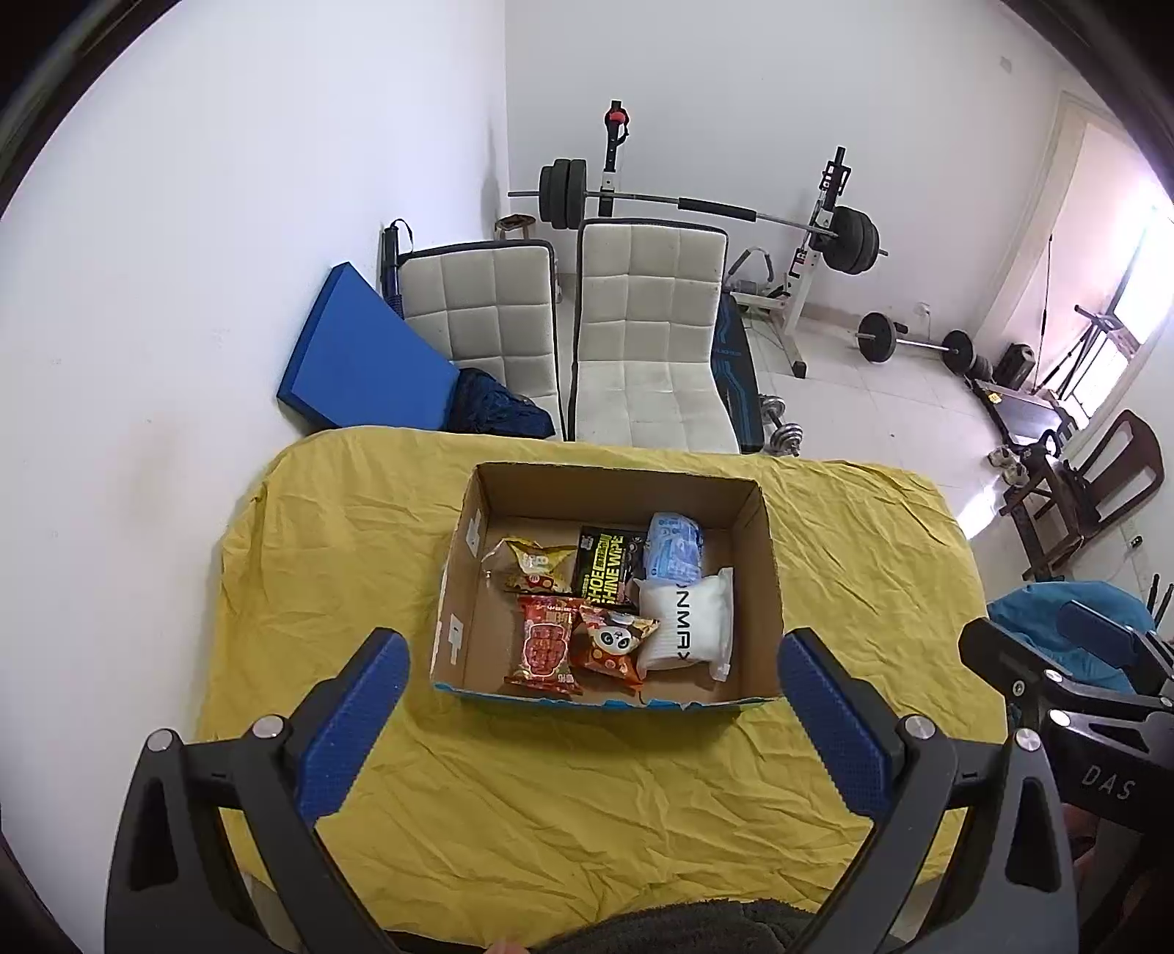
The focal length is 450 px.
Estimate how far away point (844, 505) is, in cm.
62.1
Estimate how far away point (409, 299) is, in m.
0.915
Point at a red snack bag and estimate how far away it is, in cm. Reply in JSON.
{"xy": [613, 634], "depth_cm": 44.9}
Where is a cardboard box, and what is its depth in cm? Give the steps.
Pixel: (540, 501)
Endpoints: (604, 706), (619, 469)
Size in pixels = √((619 − 604)² + (706 − 469)²) = 237 px
Physical size ≈ 26.7 cm
Depth = focal length × physical size ÷ size in pixels = 450 × 26.7 ÷ 237 = 50.7 cm
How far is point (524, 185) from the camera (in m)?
1.772
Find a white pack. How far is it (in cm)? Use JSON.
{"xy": [695, 617], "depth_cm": 45.2}
